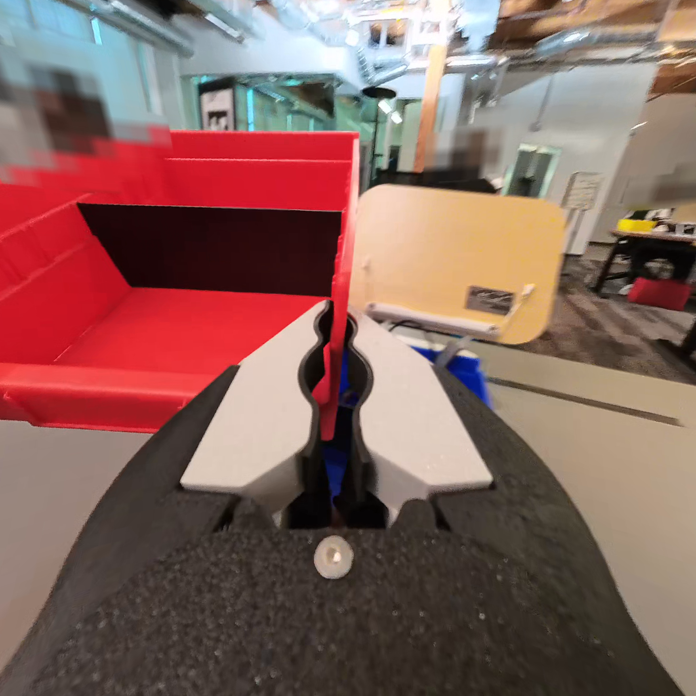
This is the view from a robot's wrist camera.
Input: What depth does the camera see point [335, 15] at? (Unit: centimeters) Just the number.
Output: 385
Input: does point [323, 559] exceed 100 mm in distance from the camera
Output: no
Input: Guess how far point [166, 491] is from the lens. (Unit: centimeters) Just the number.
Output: 6
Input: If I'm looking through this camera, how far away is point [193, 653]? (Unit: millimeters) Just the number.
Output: 41
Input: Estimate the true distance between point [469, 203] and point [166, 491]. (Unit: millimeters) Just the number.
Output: 590
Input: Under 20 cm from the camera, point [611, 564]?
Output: no
